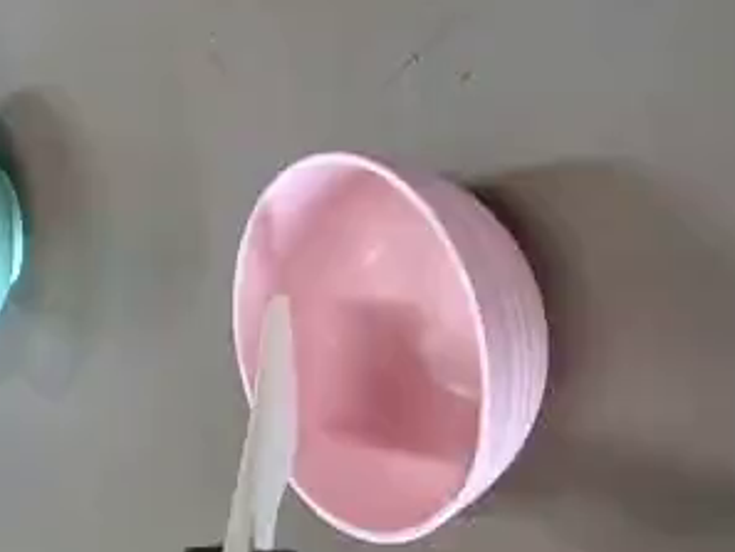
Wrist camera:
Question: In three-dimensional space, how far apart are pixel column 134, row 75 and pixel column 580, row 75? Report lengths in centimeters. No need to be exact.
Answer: roughly 28 cm

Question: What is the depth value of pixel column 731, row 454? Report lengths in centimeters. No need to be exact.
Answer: roughly 26 cm

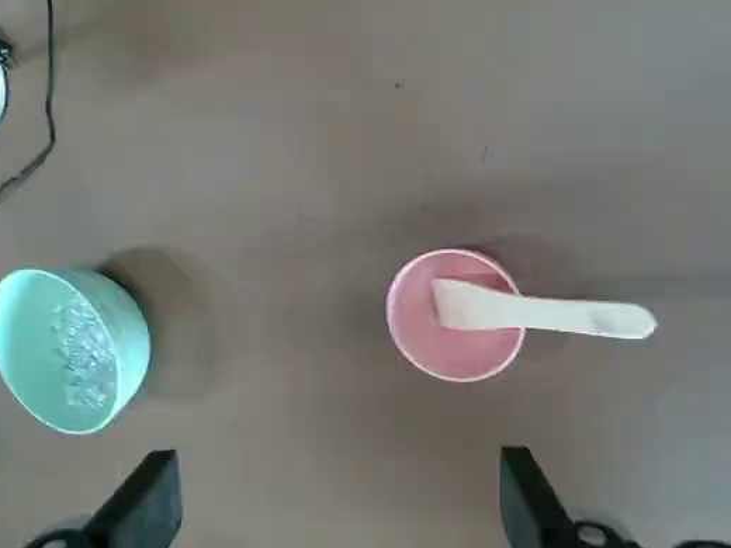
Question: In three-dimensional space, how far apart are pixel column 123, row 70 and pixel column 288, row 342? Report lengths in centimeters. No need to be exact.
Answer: roughly 35 cm

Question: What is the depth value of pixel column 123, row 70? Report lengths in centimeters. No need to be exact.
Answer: roughly 59 cm

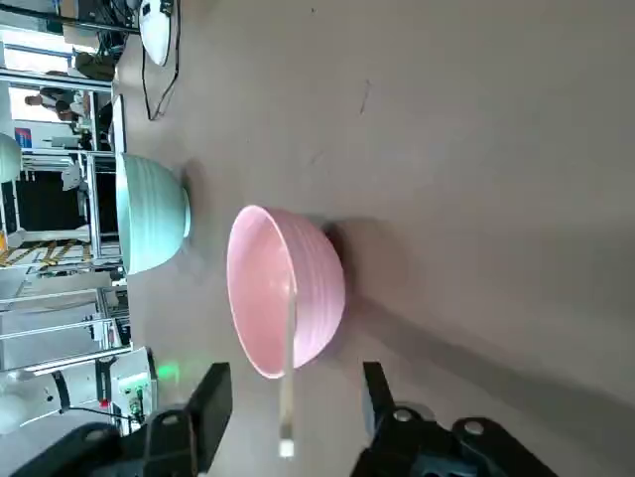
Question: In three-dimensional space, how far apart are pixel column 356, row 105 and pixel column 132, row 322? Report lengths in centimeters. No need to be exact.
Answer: roughly 167 cm

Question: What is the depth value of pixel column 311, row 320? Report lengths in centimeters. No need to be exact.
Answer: roughly 22 cm

